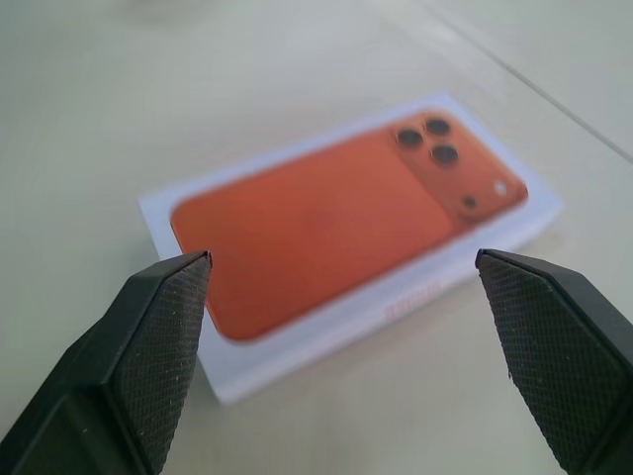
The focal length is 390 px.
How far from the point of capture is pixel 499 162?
0.193 meters

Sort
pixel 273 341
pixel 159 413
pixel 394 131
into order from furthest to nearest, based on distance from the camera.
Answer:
pixel 394 131 > pixel 273 341 > pixel 159 413

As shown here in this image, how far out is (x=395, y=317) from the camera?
16.9 centimetres

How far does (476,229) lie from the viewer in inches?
6.71

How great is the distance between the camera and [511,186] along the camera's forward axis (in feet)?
0.606

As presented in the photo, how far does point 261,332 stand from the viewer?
138mm

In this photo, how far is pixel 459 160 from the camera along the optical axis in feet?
0.626

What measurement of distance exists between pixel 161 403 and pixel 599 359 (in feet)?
0.239

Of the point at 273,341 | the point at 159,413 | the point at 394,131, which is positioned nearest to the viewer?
the point at 159,413

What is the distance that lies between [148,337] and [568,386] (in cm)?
7.3

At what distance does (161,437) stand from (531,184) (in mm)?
190

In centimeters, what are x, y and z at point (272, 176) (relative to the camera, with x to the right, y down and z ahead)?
(-1.8, -2.8, 18.1)

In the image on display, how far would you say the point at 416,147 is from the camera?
19.4 centimetres

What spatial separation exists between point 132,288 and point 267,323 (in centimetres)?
7.4

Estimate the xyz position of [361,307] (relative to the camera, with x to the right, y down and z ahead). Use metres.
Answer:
(0.019, 0.027, 0.149)

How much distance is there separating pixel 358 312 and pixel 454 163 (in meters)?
0.092

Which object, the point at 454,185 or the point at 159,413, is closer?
the point at 159,413

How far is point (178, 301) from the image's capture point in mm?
79

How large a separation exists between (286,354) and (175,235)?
0.222ft

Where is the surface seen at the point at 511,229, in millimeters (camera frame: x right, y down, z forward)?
(90, -4, 175)

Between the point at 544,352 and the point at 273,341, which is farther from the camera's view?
the point at 273,341

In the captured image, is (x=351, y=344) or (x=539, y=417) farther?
(x=351, y=344)

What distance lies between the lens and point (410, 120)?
0.205 metres
